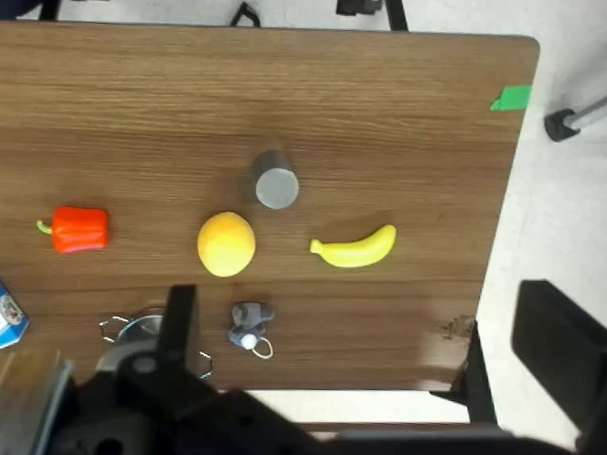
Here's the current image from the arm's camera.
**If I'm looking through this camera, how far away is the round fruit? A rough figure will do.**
The camera's distance to the round fruit comes out to 62 centimeters.

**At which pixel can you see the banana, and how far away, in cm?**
(356, 249), 68 centimeters

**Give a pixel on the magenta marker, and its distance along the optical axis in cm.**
There isn't a magenta marker in this view.

